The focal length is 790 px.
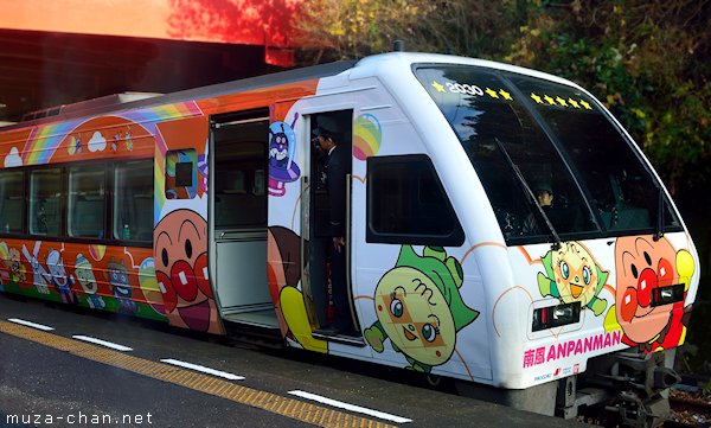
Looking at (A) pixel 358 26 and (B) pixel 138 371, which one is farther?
(A) pixel 358 26

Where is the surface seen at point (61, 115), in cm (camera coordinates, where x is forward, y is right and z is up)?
(992, -369, 123)

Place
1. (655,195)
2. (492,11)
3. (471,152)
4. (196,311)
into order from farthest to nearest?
(492,11) > (196,311) > (655,195) > (471,152)

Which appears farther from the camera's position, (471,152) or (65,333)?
(65,333)

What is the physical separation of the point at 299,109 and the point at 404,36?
21.1 ft

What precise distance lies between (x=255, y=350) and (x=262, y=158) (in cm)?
191

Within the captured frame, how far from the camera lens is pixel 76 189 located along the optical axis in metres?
9.24

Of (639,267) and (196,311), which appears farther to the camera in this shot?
(196,311)

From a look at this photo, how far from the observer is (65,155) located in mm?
9352

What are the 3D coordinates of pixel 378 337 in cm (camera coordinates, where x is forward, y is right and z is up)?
(576, 17, -90)

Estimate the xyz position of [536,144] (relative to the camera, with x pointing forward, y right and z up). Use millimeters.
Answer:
(5754, 1313, 508)

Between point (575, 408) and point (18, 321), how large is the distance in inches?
230

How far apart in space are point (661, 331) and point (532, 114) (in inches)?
78.5

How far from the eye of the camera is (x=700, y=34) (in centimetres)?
1005

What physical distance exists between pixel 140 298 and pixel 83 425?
12.0 ft

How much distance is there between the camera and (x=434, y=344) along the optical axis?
5406 millimetres

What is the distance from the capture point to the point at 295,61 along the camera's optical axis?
15914 millimetres

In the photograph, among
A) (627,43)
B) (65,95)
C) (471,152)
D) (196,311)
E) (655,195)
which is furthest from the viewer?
(65,95)

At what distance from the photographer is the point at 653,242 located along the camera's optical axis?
6082 millimetres

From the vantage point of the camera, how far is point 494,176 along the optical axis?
5352mm

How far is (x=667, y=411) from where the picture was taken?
585cm

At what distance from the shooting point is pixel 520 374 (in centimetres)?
508

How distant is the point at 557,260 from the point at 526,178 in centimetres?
61
